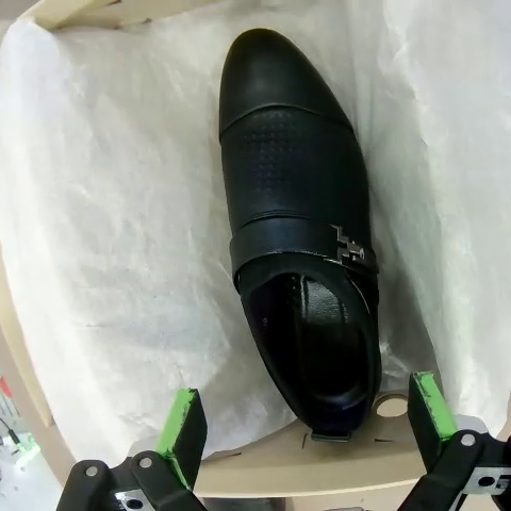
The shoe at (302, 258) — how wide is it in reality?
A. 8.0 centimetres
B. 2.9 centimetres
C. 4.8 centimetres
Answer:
A
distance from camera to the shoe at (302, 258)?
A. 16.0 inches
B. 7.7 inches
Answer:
B
